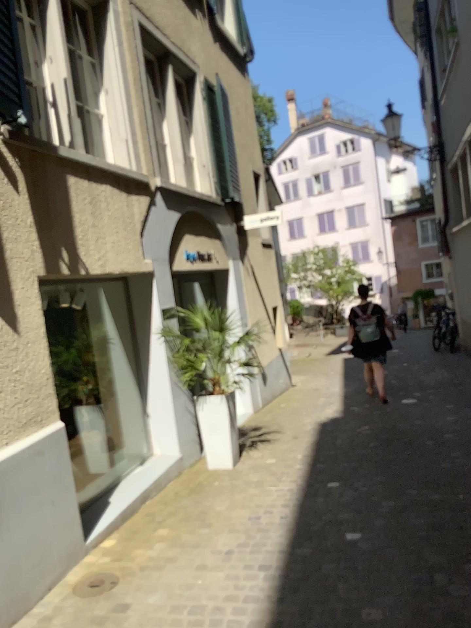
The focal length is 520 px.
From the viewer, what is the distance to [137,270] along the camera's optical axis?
14.8 feet

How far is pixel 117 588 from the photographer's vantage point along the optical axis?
2.85 meters

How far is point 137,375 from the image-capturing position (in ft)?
16.2

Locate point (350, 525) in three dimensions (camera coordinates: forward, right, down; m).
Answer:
(3.34, 0.74, 1.37)

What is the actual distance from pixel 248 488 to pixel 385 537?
4.38 feet

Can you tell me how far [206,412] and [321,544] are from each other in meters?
1.93

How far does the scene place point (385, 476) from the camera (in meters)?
4.14

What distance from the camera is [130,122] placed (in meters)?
4.81

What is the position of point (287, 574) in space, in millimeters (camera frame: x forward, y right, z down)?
(2807, 274, 1416)

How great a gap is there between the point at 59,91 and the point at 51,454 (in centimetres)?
275

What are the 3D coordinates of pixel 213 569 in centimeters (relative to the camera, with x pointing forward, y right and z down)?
(294, -13, 146)

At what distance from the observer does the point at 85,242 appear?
3816 mm

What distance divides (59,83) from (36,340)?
2.17m

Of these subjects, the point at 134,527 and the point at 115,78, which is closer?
the point at 134,527

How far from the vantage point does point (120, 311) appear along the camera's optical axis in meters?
4.91

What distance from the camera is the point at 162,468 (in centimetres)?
468

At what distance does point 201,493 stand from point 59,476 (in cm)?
135

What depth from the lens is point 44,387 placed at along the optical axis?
124 inches

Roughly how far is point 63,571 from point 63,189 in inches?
97.1
